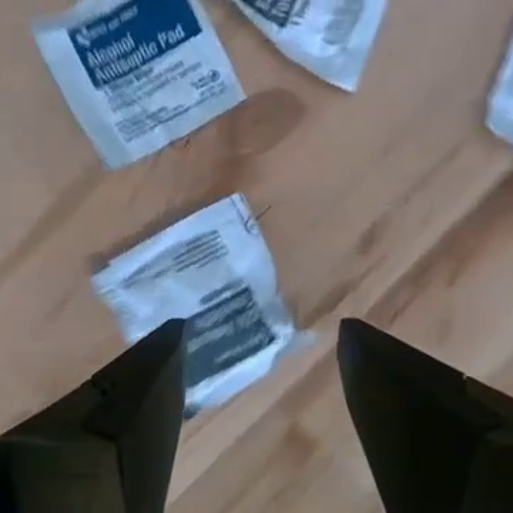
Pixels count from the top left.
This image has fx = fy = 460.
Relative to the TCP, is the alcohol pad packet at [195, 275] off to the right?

No.

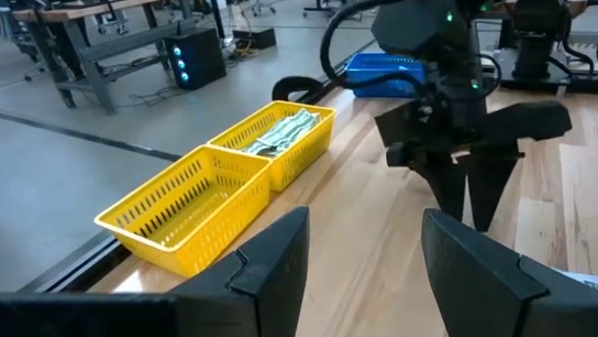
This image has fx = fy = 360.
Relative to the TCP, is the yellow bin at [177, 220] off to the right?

No.

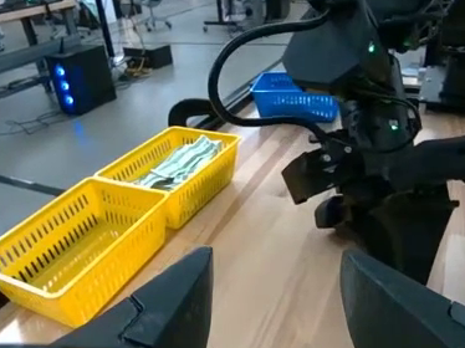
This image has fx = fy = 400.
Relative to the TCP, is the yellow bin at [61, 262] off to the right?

No.

